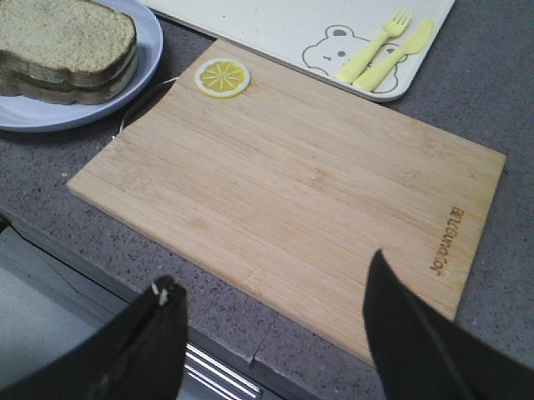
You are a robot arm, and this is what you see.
Q1. Would the hand remain short of the bread at column 73, row 46 following a 100 mm forward move along its axis?
A1. yes

Q2. What's the horizontal offset of the bread at column 73, row 46 from the tool tip in this view? [millimeters] Roughly is fine. Positive means right.
A2. -190

Q3. If I want the jaws centered on the bread at column 73, row 46 vertically in the wrist view, how far up or down do I go? [millimeters] Roughly is fine. Positive means up.
A3. 61

